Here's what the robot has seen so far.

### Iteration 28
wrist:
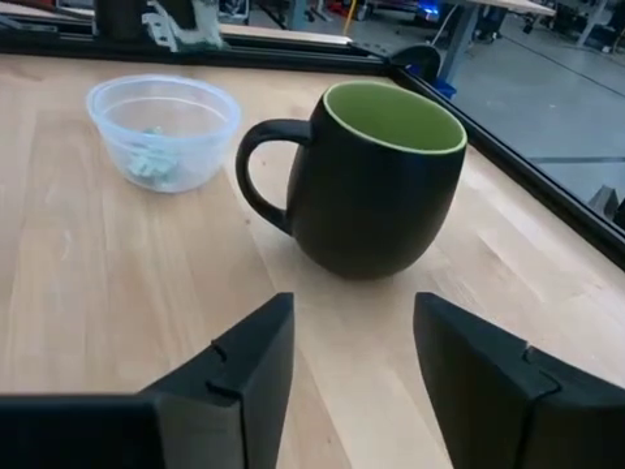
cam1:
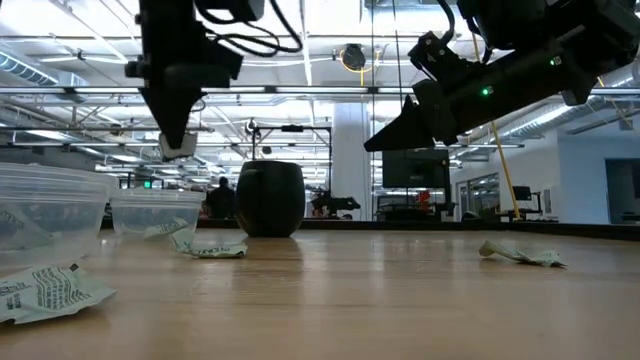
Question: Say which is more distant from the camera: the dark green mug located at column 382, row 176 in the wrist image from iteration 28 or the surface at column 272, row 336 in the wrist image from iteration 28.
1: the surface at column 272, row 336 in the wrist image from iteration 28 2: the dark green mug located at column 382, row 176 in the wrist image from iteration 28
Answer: 2


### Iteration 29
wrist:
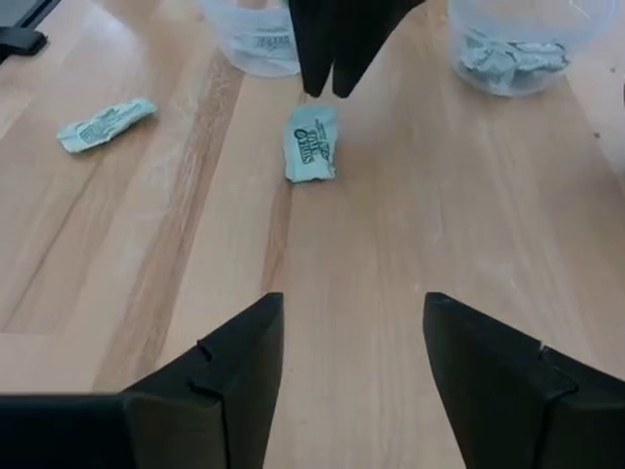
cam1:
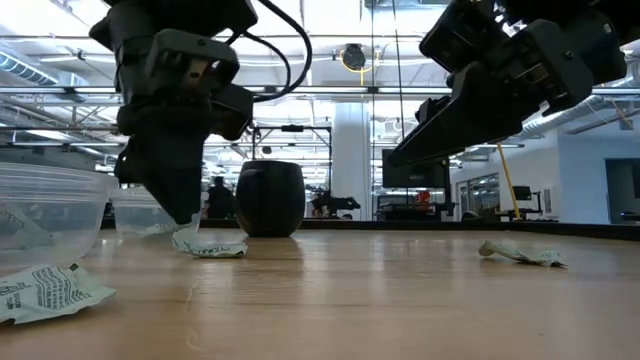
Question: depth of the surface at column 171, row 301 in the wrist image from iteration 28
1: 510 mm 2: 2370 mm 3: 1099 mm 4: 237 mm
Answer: 4

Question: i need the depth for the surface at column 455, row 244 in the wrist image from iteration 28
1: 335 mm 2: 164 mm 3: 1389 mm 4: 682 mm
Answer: 1


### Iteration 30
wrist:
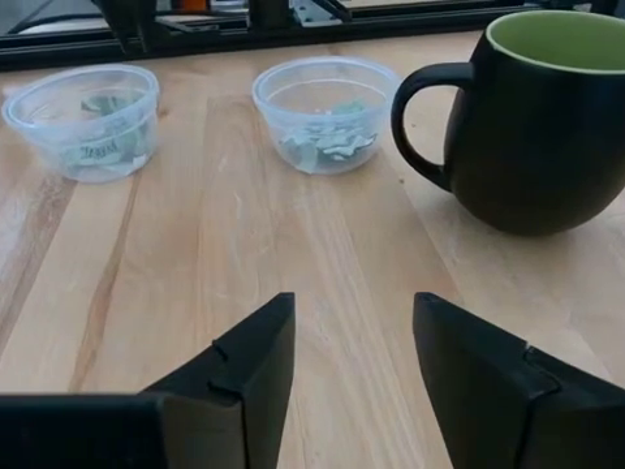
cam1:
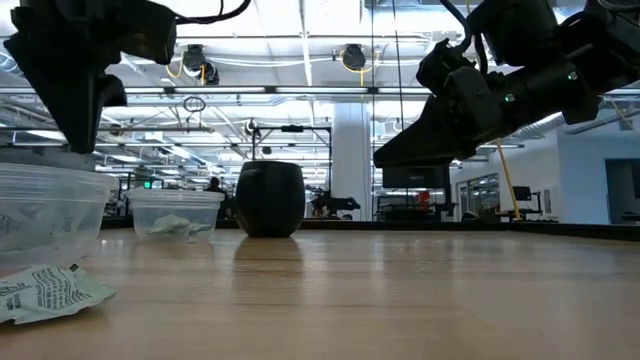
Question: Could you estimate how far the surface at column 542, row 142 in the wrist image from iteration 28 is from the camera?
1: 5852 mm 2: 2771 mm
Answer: 2

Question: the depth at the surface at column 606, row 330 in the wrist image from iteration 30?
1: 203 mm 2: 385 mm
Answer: 1

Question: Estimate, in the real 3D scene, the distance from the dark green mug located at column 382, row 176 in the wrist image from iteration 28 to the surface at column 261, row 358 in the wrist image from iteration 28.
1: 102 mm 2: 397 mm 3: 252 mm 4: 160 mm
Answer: 4

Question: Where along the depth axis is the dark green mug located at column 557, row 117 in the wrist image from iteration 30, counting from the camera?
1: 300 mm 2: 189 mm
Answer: 2

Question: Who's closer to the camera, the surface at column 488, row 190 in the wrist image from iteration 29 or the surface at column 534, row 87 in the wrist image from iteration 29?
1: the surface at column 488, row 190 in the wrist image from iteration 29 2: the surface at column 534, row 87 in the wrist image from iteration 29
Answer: 1

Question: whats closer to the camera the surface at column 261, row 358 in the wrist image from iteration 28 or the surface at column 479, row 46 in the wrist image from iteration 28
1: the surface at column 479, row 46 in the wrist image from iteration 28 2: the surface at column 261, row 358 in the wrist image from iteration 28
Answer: 2

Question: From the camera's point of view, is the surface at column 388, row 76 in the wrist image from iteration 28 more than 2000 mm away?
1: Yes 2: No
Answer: 2

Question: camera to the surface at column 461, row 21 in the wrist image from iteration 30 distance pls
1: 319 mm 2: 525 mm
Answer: 2

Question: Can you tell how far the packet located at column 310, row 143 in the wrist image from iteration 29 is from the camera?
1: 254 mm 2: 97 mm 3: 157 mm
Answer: 1

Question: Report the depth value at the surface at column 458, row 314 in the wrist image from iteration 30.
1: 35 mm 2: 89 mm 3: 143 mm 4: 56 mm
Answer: 2

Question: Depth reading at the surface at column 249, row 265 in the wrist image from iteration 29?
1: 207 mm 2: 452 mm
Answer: 1

